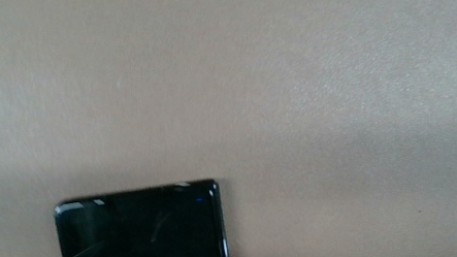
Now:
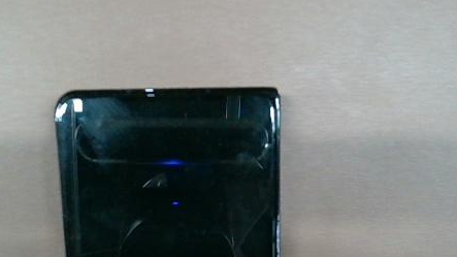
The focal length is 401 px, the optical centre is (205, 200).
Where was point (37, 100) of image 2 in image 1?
[63, 194]
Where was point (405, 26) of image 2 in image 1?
[340, 107]
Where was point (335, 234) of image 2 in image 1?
out of view
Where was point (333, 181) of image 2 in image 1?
[296, 232]
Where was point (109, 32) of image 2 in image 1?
[111, 140]
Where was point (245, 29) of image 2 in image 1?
[212, 125]
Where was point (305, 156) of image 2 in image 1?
[271, 215]
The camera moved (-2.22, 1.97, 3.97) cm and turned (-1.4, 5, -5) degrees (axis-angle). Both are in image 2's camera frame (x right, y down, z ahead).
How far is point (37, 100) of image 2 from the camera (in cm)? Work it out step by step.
Match in image 1: (63, 194)
Lens distortion: small
Without the rotation = (63, 194) rotated by (1.4, -5, 5) degrees = (24, 169)
Shift in y = 169 - 100 = 69 px
Pixels from centre = 169 - 200 = -31 px
Depth = (focal length * move down - pixels from centre * move ahead) / shift = (401 * 1.97 - (-31) * 3.97) / 69 = (789.97 - (-123.07)) / 69 = 913.04 / 69 = 13.2 cm
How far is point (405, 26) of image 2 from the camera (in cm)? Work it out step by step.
Match in image 1: (340, 107)
Lens distortion: small
Without the rotation = (340, 107) rotated by (1.4, -5, 5) degrees = (310, 110)
Shift in x = 310 - 405 = -95 px
Pixels from centre = 310 - 205 = 105 px
Depth = (focal length * move right - pixels from centre * move ahead) / shift = (401 * (-2.22) - 105 * 3.97) / (-95) = (-890.22 - 416.85) / (-95) = -1307.07 / (-95) = 13.8 cm
